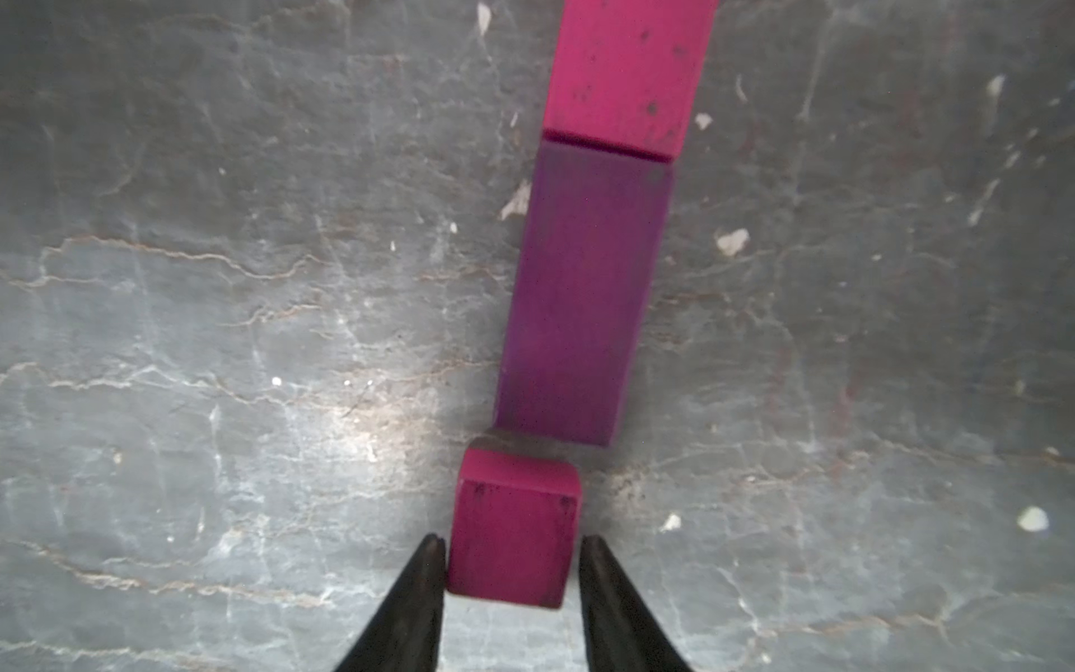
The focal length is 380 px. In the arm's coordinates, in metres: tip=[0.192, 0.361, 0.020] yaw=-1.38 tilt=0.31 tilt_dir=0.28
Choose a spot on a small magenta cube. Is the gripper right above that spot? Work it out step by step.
Small magenta cube: at (513, 536)
Going straight down, the gripper lands at: (520, 551)
Gap right in the picture ≈ -0.002 m
Gap up in the picture ≈ 0.007 m
Picture right, in the arm's axes = (cos(yaw), sin(yaw)) = (cos(-1.38), sin(-1.38)) = (0.190, -0.982)
Picture up, in the arm's axes = (-sin(yaw), cos(yaw)) = (0.982, 0.190)
Move = gap right × picture right + gap up × picture up = -0.002 × (0.190, -0.982) + 0.007 × (0.982, 0.190) = (0.006, 0.003) m
Goal = tip + move = (0.192, 0.361) + (0.006, 0.003) = (0.198, 0.364) m
Length of the move = √(0.006² + 0.003²) = 0.007 m
Lined up (within 0.02 m)? 0.007 < 0.02, so yes
